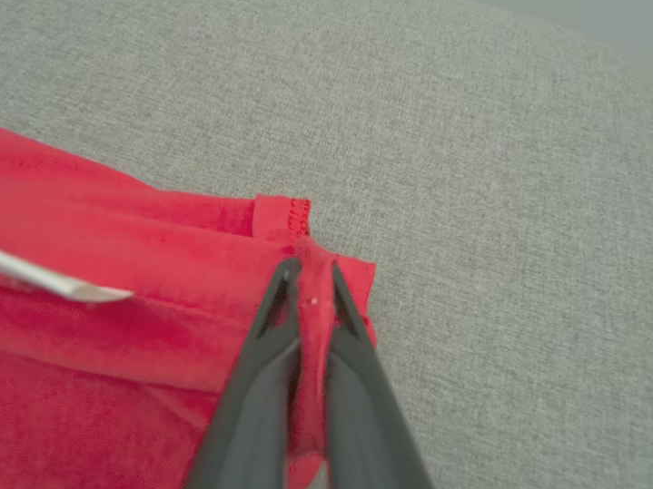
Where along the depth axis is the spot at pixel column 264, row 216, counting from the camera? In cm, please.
Approximately 15.9 cm.
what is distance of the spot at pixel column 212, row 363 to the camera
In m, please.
Approximately 0.132 m.
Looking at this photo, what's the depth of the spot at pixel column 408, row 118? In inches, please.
Approximately 8.5 in.
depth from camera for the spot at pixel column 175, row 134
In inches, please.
Approximately 7.2 in.
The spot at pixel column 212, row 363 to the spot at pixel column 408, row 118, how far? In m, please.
Approximately 0.147 m.
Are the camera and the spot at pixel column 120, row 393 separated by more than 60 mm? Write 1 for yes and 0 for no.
1
